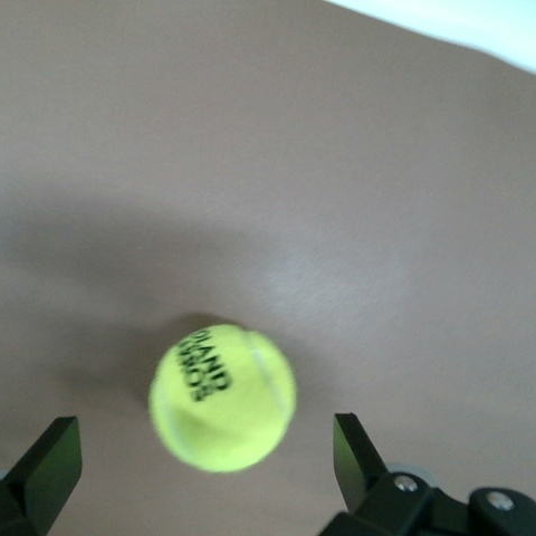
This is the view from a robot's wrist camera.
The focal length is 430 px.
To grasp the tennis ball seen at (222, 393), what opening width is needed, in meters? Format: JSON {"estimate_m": 0.064}
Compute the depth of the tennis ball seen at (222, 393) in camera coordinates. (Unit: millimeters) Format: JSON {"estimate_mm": 182}
